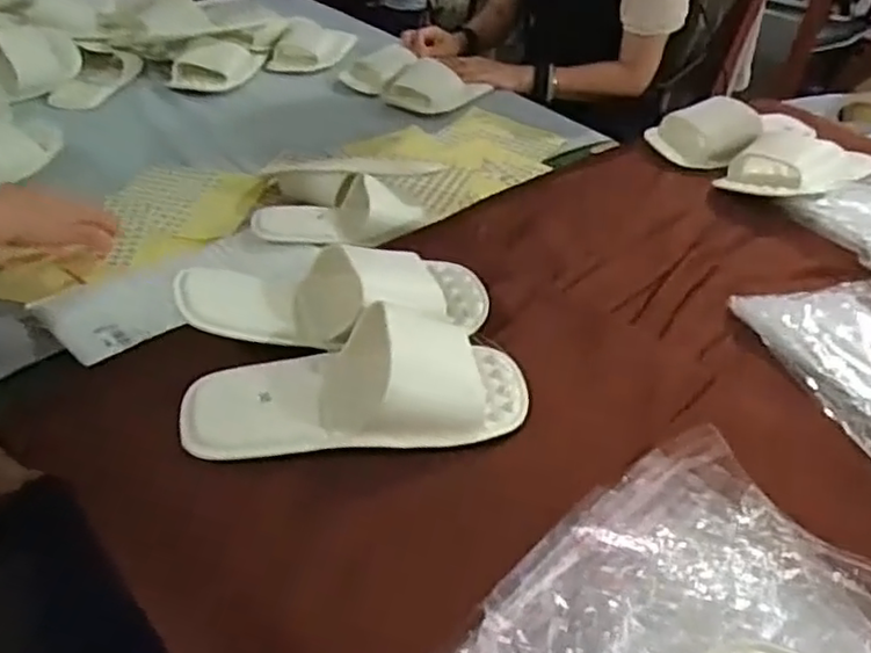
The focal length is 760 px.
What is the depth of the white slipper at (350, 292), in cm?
57.9
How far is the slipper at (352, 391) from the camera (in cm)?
51.7
